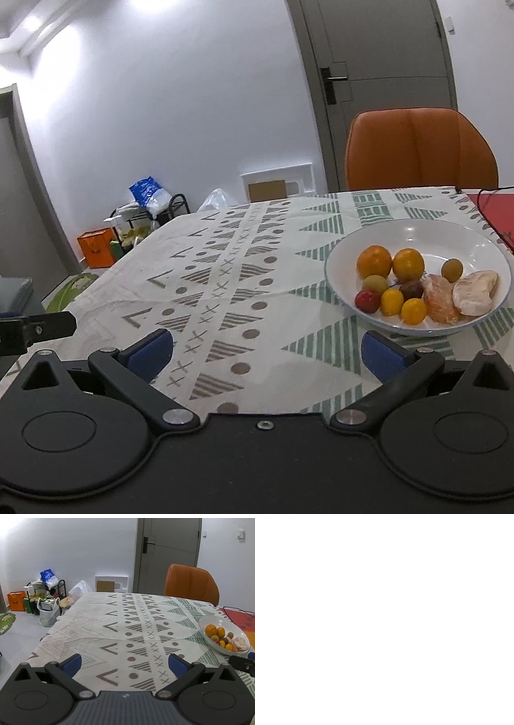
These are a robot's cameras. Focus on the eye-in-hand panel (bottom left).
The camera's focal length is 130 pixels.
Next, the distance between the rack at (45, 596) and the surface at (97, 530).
approx. 3.8 feet

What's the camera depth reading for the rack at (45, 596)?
approx. 5.4 feet

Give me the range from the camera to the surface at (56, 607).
approx. 5.1 feet

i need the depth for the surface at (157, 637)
approx. 1.2 feet

